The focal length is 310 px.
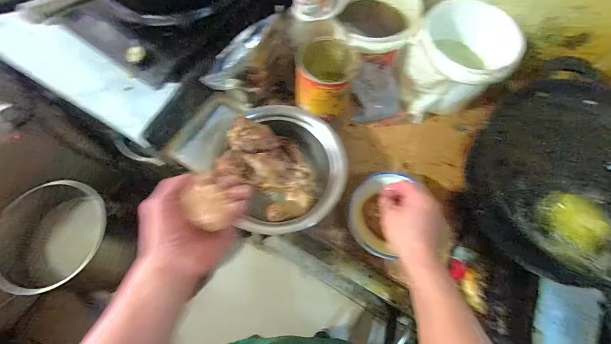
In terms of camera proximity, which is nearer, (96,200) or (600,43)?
(600,43)

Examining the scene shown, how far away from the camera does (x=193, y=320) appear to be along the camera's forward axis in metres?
1.293

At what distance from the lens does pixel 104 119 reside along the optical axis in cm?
59.3

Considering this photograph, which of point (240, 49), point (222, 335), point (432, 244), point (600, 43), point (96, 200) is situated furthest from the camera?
point (222, 335)

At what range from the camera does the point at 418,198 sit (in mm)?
440

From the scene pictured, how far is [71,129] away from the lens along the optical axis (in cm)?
103.3

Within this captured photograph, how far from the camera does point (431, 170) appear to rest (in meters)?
0.653

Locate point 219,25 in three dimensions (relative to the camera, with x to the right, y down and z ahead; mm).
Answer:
(-167, -285, 608)

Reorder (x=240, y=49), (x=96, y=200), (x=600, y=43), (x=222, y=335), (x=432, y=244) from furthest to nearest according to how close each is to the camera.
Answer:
(x=222, y=335), (x=96, y=200), (x=600, y=43), (x=240, y=49), (x=432, y=244)

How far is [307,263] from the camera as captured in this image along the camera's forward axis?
132.8 cm

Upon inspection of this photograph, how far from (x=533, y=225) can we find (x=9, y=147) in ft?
4.282

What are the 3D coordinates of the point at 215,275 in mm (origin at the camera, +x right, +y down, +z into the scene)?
(-394, 454, 1366)

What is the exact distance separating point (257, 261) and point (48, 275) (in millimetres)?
743

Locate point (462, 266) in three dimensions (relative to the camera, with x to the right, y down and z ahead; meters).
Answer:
(0.307, 0.186, 0.611)

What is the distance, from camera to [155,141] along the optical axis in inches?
22.26

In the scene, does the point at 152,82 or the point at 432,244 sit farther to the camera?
the point at 152,82

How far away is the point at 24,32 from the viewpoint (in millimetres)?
703

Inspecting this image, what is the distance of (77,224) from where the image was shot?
101.9cm

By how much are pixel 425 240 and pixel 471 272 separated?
26.1cm

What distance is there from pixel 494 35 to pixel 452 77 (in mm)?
151

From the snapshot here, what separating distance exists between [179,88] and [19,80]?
2.063 ft

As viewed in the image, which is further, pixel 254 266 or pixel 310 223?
pixel 254 266

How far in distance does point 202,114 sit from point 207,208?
1.098 ft
